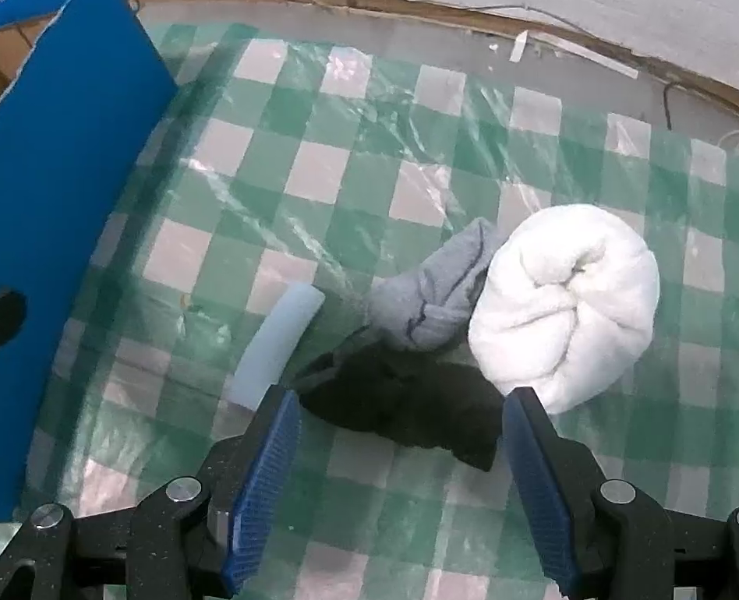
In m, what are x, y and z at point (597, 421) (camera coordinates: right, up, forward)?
(0.116, -0.063, 0.222)

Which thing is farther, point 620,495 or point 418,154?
point 418,154

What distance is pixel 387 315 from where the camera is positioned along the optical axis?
21.4 cm

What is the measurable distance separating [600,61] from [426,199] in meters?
0.690

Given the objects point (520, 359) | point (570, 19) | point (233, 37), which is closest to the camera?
point (520, 359)

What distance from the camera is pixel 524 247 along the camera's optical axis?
0.610 ft

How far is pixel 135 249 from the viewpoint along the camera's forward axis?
245mm

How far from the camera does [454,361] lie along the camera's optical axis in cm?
23.2

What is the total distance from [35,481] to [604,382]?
0.298 m

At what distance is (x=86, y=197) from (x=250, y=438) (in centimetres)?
21.6

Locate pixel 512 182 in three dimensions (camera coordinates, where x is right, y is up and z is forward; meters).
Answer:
(0.079, 0.065, 0.253)

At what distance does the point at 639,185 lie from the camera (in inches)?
9.53

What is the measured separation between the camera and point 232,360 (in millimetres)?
234

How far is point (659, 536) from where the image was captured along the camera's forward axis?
6.1 cm

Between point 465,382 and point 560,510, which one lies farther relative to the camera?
point 465,382

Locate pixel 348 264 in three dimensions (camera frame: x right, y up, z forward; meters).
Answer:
(-0.011, 0.018, 0.249)

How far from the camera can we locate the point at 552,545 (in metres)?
0.074

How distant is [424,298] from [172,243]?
5.48 inches

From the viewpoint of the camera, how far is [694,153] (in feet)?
0.770

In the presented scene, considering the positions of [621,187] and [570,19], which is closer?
[621,187]

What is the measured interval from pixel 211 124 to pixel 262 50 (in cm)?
6.3

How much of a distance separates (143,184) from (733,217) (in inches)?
14.26

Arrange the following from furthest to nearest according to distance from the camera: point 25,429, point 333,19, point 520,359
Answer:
point 333,19, point 25,429, point 520,359
